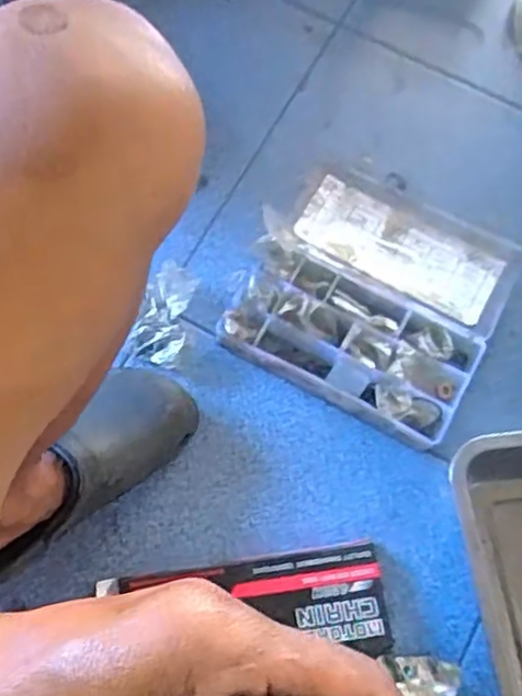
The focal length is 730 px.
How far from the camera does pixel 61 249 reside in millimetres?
239

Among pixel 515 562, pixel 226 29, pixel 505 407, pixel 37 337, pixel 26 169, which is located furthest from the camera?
pixel 226 29

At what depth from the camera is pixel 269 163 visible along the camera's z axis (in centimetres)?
79.0

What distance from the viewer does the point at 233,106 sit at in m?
0.81

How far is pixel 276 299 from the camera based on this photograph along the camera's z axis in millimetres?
700

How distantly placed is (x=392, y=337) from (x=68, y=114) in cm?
51.1

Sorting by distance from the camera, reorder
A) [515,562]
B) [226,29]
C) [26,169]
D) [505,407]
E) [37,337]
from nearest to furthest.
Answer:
[26,169] < [37,337] < [515,562] < [505,407] < [226,29]

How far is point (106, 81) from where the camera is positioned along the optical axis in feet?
0.75

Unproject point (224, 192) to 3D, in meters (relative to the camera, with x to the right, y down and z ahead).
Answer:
(-0.040, -0.160, 0.775)

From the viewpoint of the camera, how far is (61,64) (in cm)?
22.8

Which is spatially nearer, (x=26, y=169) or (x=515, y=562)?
(x=26, y=169)

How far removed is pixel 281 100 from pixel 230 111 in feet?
0.19

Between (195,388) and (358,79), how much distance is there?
1.321 ft

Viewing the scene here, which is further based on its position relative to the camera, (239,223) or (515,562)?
(239,223)

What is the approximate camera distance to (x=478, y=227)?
2.529ft

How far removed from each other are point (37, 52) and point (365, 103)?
654 millimetres

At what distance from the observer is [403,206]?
780 mm

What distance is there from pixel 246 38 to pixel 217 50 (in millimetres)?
40

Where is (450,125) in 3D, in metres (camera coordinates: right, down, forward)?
(0.197, -0.234, 0.827)

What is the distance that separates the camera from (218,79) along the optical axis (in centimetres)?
81.4

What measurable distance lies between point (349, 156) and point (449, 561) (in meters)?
0.42

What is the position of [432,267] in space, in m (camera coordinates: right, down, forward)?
(0.166, -0.077, 0.751)
